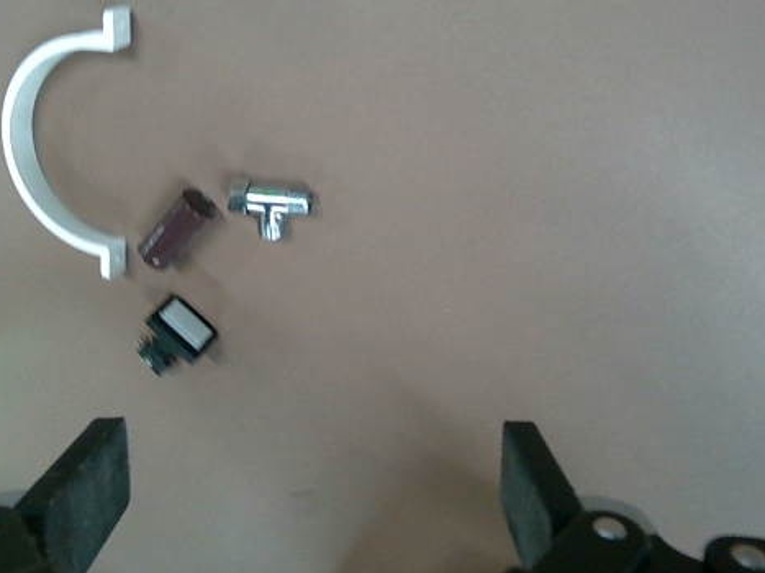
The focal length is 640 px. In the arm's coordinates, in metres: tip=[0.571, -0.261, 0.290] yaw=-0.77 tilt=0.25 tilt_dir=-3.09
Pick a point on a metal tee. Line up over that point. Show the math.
Metal tee: pixel (271, 205)
Going straight down, the gripper lands at: (412, 191)
Offset right in the image ≈ -0.098 m
Offset up in the image ≈ -0.008 m
Image right, in the arm's axes = (cos(yaw), sin(yaw)) = (cos(-0.77), sin(-0.77)) = (0.718, -0.696)
Image up, in the arm's axes = (-sin(yaw), cos(yaw)) = (0.696, 0.718)
Move = offset right × image right + offset up × image up = -0.098 × (0.718, -0.696) + (-0.008) × (0.696, 0.718) = (-0.076, 0.062) m
New position = tip + move = (0.571, -0.261) + (-0.076, 0.062) = (0.495, -0.199) m
Length of the move = √((-0.076)² + 0.062²) = 0.098 m
Lined up before the move (within 0.02 m)? 0.098 ≥ 0.02, so no
